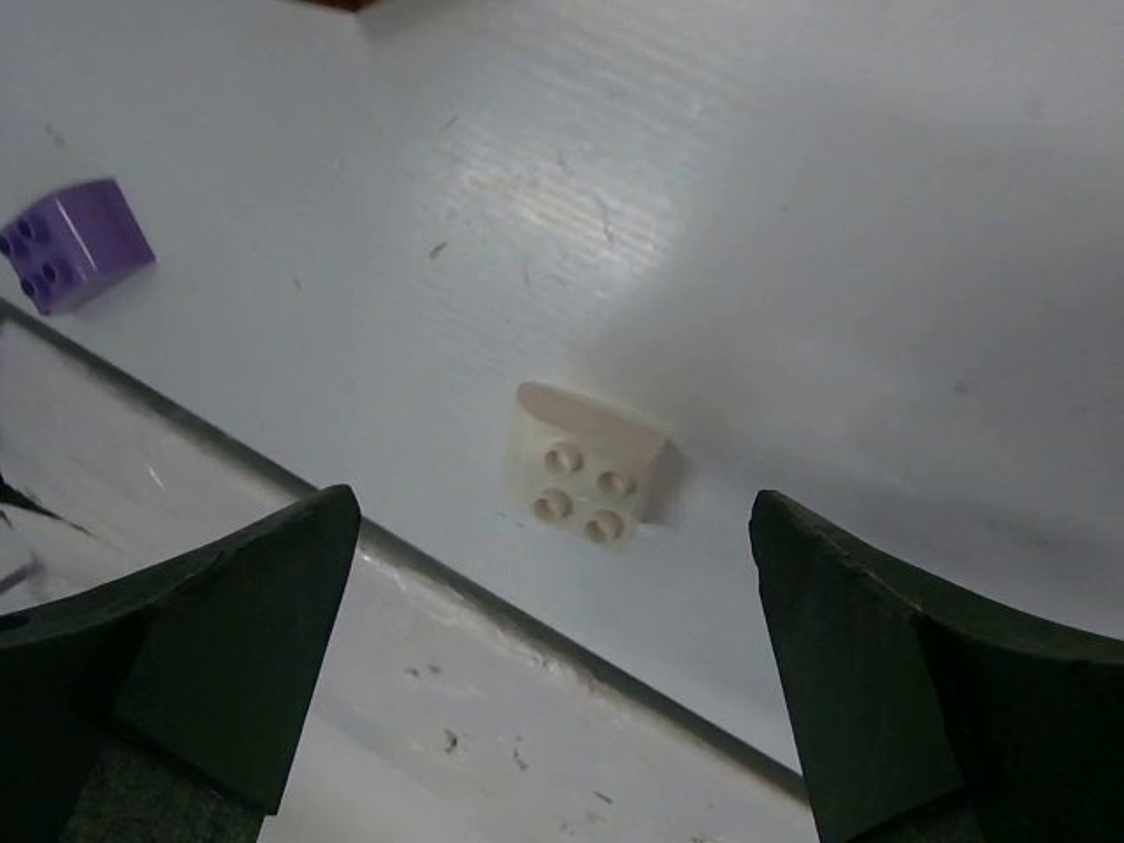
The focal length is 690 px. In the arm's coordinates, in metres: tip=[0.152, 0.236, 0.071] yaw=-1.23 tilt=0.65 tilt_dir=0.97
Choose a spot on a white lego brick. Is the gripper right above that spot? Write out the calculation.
White lego brick: at (580, 464)
Spot straight below the gripper: (642, 414)
Gap right in the image ≈ -0.016 m
Gap up in the image ≈ -0.016 m
Image right, in the arm's axes = (cos(yaw), sin(yaw)) = (cos(-1.23), sin(-1.23)) = (0.334, -0.942)
Image up, in the arm's axes = (-sin(yaw), cos(yaw)) = (0.942, 0.334)
Move = gap right × image right + gap up × image up = -0.016 × (0.334, -0.942) + (-0.016) × (0.942, 0.334) = (-0.020, 0.010) m
Goal = tip + move = (0.152, 0.236) + (-0.020, 0.010) = (0.132, 0.246) m
Length of the move = √((-0.020)² + 0.010²) = 0.022 m
Lined up (within 0.02 m)? 0.022 ≥ 0.02, so no
